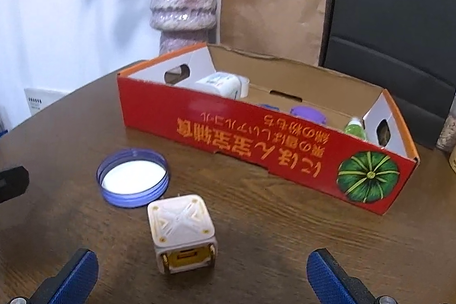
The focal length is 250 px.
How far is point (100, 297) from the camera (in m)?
0.143
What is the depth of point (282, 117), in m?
0.198
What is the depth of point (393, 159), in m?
0.165
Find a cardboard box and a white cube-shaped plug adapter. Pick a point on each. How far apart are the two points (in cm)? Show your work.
Cardboard box: at (365, 173), depth ≈ 18.7 cm
White cube-shaped plug adapter: at (182, 231), depth ≈ 15.2 cm
Gap across the image ≈ 15.8 cm
Depth gap = 18.7 − 15.2 = 3.5 cm
Distance = √(gap across the image² + depth gap²) = √(15.8² + 3.5²) = 16.2 cm
